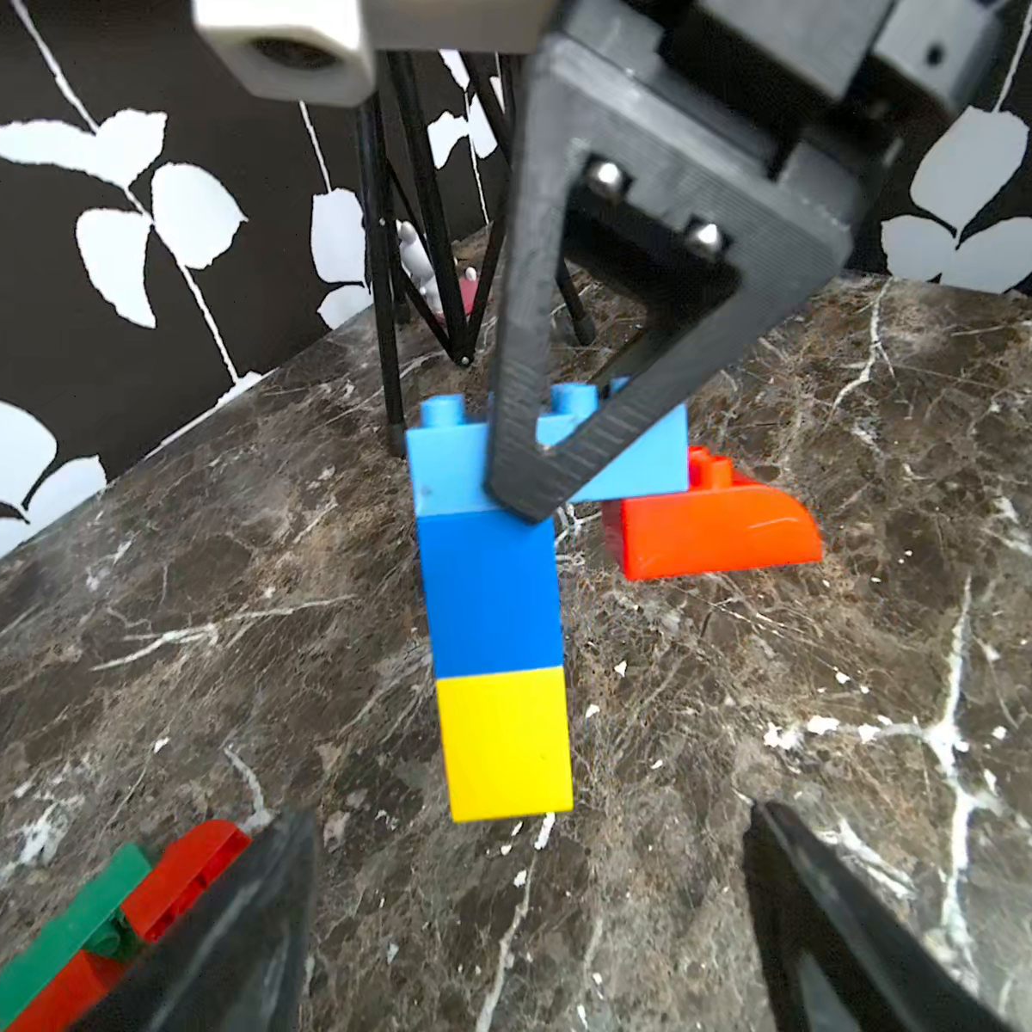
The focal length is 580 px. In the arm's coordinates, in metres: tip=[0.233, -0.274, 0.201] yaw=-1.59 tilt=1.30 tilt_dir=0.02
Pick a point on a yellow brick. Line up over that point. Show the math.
Yellow brick: at (505, 736)
Going straight down, the gripper lands at: (597, 1021)
Error right in the image ~ -0.010 m
Error up in the image ~ 0.034 m
Image right, in the arm's axes = (cos(yaw), sin(yaw)) = (cos(-1.59), sin(-1.59)) = (-0.019, -1.000)
Image up, in the arm's axes = (-sin(yaw), cos(yaw)) = (1.000, -0.019)
Move = error right * image right + error up * image up = -0.010 * (-0.019, -1.000) + 0.034 * (1.000, -0.019) = (0.034, 0.009) m
Goal = tip + move = (0.233, -0.274) + (0.034, 0.009) = (0.267, -0.265) m
Distance to move = sqrt(0.034**2 + 0.009**2) = 0.035 m
Already lined up (within 0.02 m)? 0.035 >= 0.02, so no
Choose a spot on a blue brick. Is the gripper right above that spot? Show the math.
Blue brick: at (488, 556)
Going straight down, the gripper lands at: (597, 1021)
Error right in the image ~ -0.007 m
Error up in the image ~ 0.055 m
Image right, in the arm's axes = (cos(yaw), sin(yaw)) = (cos(-1.59), sin(-1.59)) = (-0.019, -1.000)
Image up, in the arm's axes = (-sin(yaw), cos(yaw)) = (1.000, -0.019)
Move = error right * image right + error up * image up = -0.007 * (-0.019, -1.000) + 0.055 * (1.000, -0.019) = (0.055, 0.006) m
Goal = tip + move = (0.233, -0.274) + (0.055, 0.006) = (0.288, -0.268) m
Distance to move = sqrt(0.055**2 + 0.006**2) = 0.055 m
Lined up (within 0.02 m)? 0.055 >= 0.02, so no
